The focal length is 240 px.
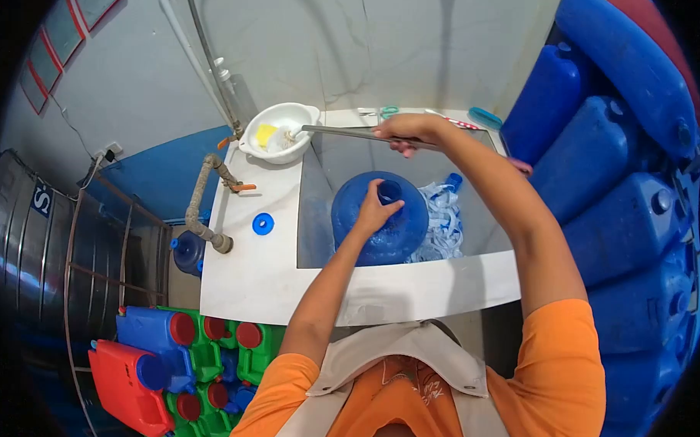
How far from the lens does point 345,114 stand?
696 mm

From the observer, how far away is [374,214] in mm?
484

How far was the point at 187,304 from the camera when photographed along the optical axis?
134.6cm

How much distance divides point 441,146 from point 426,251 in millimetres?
618

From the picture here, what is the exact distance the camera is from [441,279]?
0.494 meters

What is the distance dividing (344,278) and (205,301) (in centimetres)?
36.5

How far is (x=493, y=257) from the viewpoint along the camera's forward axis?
50.3 cm

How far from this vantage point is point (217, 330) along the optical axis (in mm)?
793

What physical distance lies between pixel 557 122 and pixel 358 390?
0.670 meters

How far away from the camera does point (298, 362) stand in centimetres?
24.9

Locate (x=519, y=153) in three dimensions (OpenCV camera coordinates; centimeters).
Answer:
(47.1, -18.1, 51.7)

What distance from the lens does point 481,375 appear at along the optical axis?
0.658ft

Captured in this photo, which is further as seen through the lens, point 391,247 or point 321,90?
point 321,90

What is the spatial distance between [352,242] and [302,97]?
0.478 meters

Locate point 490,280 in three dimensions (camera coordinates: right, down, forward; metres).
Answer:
(0.329, 0.149, 0.472)

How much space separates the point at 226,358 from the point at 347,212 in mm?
1001

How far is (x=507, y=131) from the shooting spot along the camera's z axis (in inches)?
22.75

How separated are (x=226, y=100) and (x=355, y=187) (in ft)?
1.373

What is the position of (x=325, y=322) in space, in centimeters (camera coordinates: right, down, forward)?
(-4.0, 16.6, 35.2)
